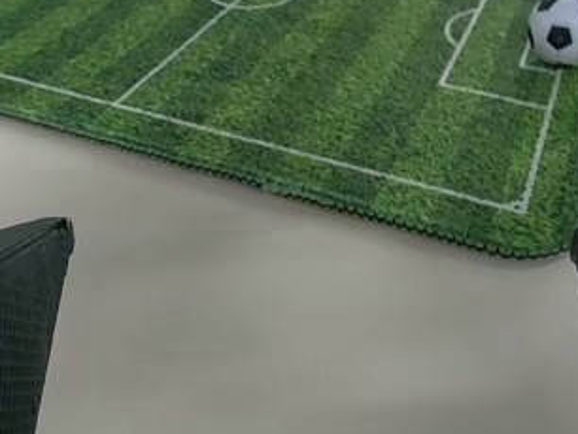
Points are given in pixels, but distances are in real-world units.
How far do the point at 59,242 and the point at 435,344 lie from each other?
0.071 metres

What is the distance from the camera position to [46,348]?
0.092m

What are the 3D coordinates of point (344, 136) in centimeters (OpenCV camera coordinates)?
(1.3, -2.0, 18.3)

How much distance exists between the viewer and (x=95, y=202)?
6.46 inches

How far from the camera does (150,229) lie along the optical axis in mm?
158

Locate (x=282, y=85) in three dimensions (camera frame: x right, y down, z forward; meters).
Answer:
(-0.002, -0.035, 0.200)

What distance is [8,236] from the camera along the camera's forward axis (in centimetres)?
8.8

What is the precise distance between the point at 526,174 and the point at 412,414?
74 mm

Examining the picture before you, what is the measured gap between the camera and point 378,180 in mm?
170

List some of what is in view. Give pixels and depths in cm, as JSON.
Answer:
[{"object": "soccer ball", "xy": [571, 27], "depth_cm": 20.2}]

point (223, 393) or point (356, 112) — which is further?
point (356, 112)

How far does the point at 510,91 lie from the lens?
20.2 centimetres

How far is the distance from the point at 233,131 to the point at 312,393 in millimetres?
79

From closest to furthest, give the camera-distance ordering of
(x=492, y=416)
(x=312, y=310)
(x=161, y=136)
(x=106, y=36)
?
(x=492, y=416) < (x=312, y=310) < (x=161, y=136) < (x=106, y=36)

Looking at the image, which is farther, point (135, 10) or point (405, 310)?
point (135, 10)

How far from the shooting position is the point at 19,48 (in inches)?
8.41

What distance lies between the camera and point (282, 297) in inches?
5.66

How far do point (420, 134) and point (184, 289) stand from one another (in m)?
0.075
